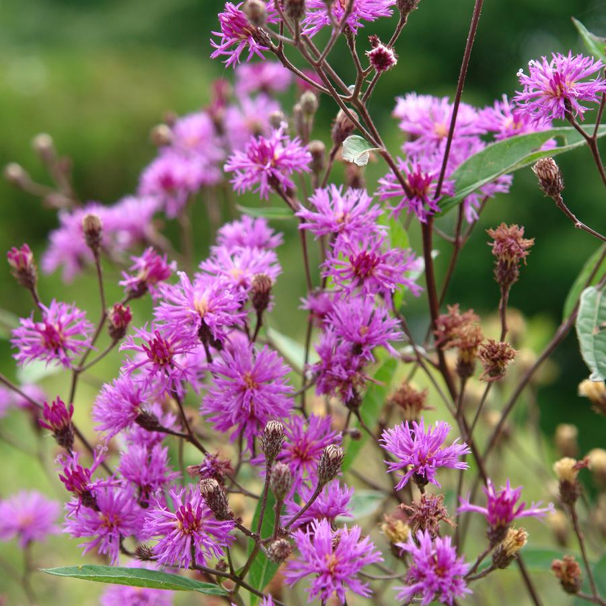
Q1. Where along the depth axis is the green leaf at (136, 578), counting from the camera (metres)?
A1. 0.270 m.

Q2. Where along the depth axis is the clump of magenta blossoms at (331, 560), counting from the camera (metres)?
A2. 0.264 m.

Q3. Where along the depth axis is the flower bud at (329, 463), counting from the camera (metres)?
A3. 0.270 m.

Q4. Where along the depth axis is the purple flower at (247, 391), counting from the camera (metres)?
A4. 0.297 m.

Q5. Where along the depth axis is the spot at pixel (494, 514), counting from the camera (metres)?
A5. 0.264 m.

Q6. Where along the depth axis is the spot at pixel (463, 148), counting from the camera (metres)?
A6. 0.344 m.

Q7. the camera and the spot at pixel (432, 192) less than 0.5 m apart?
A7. Yes.

